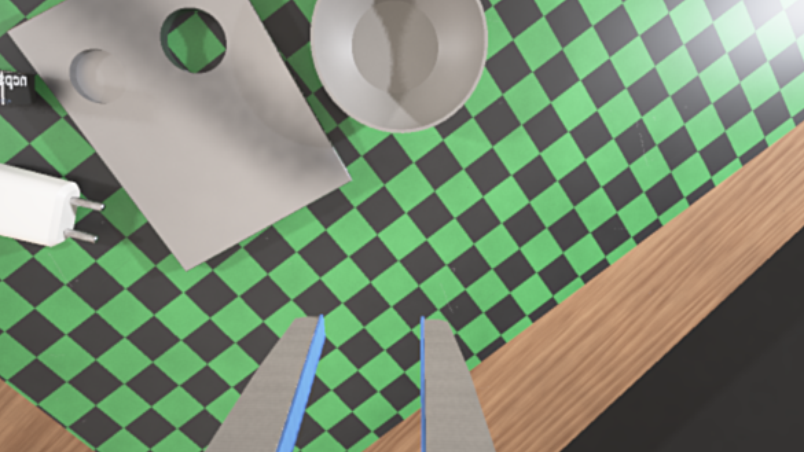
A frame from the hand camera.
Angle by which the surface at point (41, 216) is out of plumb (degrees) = 90°
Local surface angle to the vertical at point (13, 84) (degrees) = 0°
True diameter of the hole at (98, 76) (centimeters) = 2.7 cm
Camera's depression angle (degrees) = 71°
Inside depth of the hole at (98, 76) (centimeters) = 0.6 cm
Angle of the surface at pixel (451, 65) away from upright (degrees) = 48°
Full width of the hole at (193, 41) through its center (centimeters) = 3.3 cm
